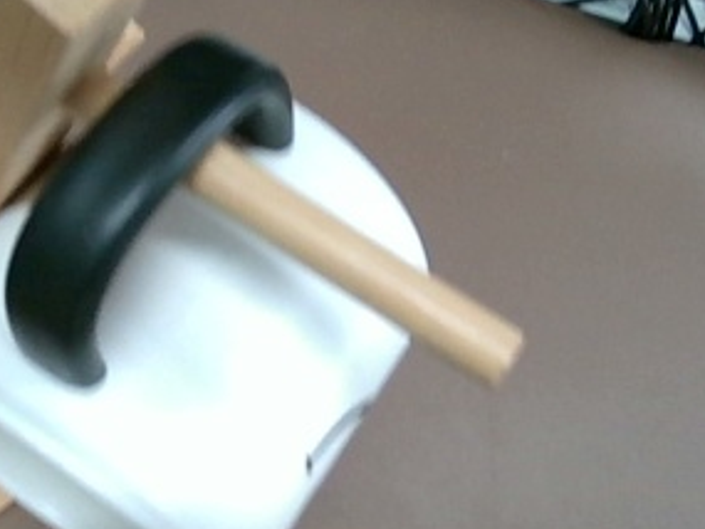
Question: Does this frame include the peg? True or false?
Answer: true

